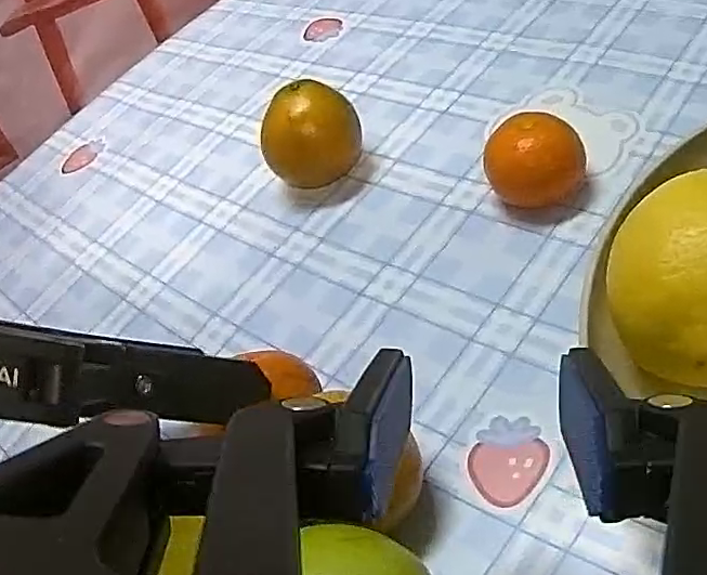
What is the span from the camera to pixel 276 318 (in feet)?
0.997

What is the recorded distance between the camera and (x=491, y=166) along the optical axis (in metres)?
0.287

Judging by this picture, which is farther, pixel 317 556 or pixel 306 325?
pixel 306 325

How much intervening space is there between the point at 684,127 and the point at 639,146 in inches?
0.82

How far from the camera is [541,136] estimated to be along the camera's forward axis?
27.6cm

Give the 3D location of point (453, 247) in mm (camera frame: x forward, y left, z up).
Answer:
(296, -37, 15)

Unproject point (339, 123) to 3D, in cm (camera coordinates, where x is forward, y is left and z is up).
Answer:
(32.4, 0.6, 6.6)

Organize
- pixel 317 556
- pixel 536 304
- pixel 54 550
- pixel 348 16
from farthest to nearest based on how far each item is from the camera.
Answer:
pixel 348 16 > pixel 536 304 > pixel 317 556 > pixel 54 550

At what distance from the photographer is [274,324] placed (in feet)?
0.991

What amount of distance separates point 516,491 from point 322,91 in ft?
0.602

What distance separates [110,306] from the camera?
1.122 ft

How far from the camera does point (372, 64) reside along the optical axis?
0.401 m

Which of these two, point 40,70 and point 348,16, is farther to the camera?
point 40,70

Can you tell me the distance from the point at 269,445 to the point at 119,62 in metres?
0.904

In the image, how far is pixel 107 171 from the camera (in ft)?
1.384

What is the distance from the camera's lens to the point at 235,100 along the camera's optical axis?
423mm

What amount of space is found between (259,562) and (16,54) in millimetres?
911

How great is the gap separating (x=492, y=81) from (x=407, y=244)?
4.03 inches

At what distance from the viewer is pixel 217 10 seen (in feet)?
1.713

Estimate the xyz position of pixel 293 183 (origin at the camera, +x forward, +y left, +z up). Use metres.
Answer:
(0.340, 0.025, 0.043)

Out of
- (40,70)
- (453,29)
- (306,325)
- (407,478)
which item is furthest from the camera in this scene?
(40,70)

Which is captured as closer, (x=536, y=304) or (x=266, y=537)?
(x=266, y=537)

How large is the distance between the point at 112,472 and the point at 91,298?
0.284m
